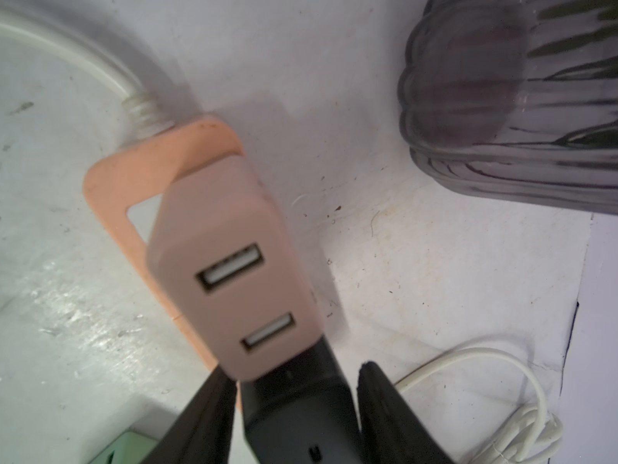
(1) Looking at the image, is the orange power strip at (116,180) situated on the gripper's left or right?
Solution: Going by the photo, left.
(2) Tell me the along-axis distance from the gripper's tips to the orange power strip at (116,180).
Solution: 1.0 cm in the pointing direction.
